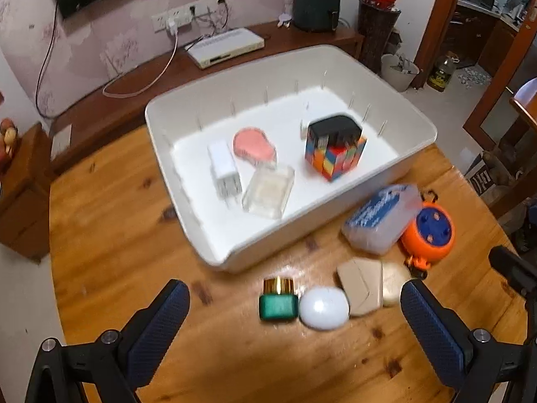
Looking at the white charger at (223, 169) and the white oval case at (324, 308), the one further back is the white charger.
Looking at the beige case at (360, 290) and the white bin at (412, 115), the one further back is the white bin.
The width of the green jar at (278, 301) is 37 mm.
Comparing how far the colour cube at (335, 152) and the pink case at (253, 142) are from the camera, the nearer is the colour cube.
